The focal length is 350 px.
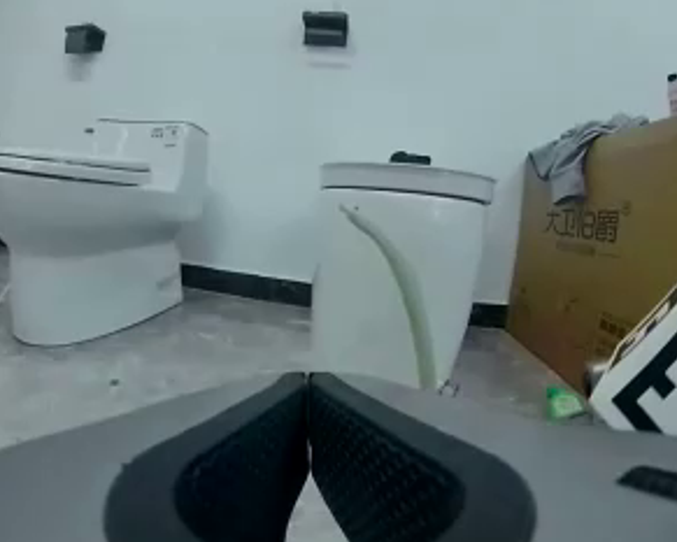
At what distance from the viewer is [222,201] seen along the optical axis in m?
1.30

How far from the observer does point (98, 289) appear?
0.79m

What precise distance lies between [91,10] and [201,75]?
770 millimetres

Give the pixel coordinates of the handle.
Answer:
[405,294]

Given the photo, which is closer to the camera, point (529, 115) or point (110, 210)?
point (110, 210)

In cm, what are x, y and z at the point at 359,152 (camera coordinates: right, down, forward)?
(8.2, -43.5, 124.3)

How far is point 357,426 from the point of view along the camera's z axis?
0.315ft

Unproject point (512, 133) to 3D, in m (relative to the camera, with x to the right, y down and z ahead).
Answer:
(0.672, -0.497, 1.199)

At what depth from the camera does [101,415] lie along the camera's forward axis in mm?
529

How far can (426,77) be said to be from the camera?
117.4cm

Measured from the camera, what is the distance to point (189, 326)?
3.240 ft

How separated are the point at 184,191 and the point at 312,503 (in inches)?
34.82

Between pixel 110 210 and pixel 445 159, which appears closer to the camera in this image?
pixel 110 210

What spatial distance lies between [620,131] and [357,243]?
776 mm

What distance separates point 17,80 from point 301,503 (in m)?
2.21

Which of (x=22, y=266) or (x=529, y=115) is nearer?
(x=22, y=266)

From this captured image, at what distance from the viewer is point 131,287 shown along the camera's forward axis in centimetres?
91.3

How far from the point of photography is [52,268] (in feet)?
2.16
